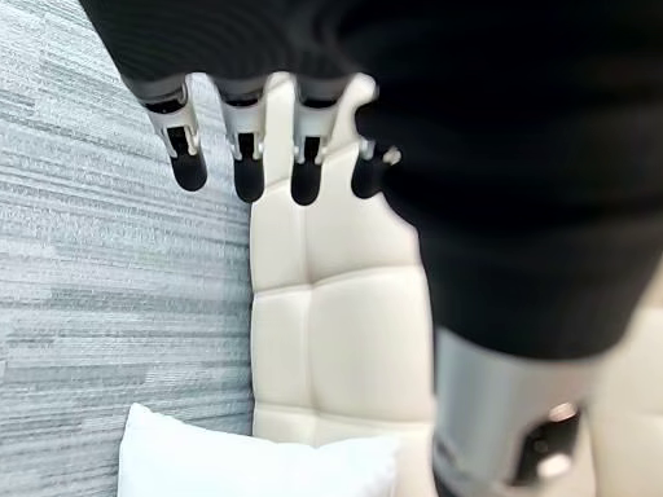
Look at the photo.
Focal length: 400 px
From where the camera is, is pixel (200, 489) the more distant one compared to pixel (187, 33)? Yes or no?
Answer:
Yes.
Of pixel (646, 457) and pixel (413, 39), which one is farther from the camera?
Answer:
Pixel (646, 457).
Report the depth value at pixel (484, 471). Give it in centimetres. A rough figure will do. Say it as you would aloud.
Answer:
Seven centimetres.
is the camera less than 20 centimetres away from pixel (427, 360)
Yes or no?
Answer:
No.
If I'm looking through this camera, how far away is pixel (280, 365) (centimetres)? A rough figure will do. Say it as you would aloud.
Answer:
Seventy centimetres.
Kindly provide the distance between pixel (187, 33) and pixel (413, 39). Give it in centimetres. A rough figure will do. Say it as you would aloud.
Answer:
Four centimetres.
